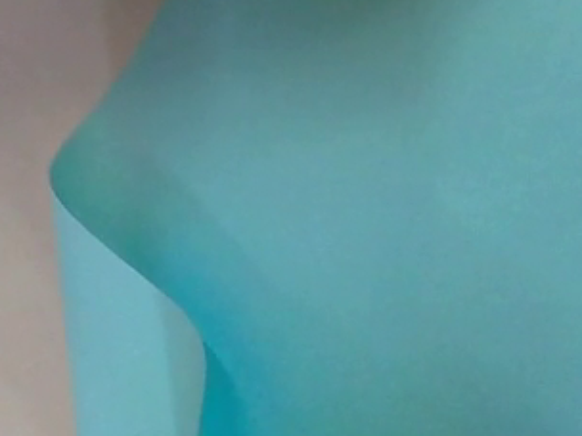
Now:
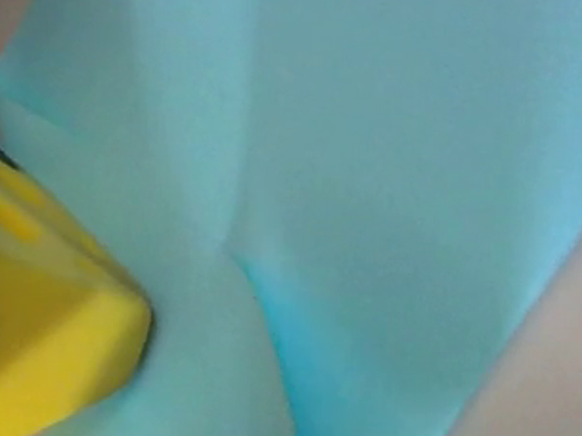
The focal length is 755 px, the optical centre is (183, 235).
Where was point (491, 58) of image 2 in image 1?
out of view
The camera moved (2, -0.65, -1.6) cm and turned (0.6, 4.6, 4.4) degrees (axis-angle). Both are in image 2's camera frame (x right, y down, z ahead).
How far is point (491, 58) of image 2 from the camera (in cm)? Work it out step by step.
In image 1: out of view, so can't triangulate
Estimated depth: about 9.2 cm
